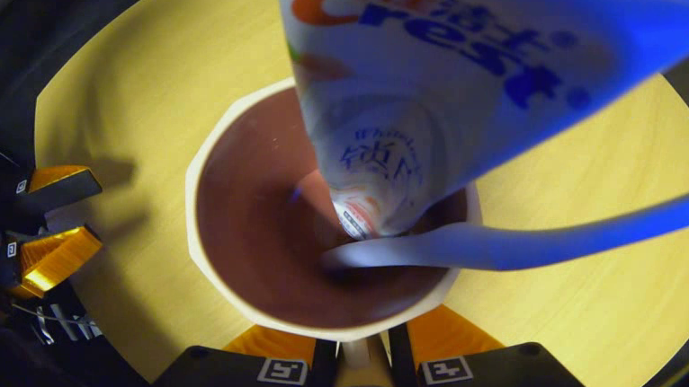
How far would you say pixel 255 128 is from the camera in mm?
95

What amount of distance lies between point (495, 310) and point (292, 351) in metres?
0.159

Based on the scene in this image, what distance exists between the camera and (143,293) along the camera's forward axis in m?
0.205

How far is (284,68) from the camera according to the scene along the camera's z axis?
0.232m

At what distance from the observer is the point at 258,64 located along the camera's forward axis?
0.776 feet

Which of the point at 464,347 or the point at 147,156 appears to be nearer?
the point at 464,347

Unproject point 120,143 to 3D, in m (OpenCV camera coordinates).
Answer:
(-0.245, -0.052, 0.241)

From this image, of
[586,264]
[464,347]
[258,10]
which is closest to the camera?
[464,347]

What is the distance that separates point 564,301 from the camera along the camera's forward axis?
16.5 cm

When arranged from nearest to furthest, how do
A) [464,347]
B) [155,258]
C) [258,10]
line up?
[464,347], [155,258], [258,10]

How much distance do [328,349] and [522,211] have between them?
174 mm

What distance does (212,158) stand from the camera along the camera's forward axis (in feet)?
0.274

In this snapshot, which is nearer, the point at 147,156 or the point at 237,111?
the point at 237,111

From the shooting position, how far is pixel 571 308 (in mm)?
162

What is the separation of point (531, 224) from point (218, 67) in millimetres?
318

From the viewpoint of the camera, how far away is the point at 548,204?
0.597 feet

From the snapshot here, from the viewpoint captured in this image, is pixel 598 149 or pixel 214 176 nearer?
pixel 214 176

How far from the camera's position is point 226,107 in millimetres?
230

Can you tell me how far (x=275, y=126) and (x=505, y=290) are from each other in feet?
0.629

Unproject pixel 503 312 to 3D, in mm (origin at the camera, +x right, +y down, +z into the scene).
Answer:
(112, 102, 172)

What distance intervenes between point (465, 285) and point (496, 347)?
11.6 centimetres

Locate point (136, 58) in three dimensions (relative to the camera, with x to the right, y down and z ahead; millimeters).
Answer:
(-280, -188, 268)

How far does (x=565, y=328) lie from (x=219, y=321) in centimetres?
27.5
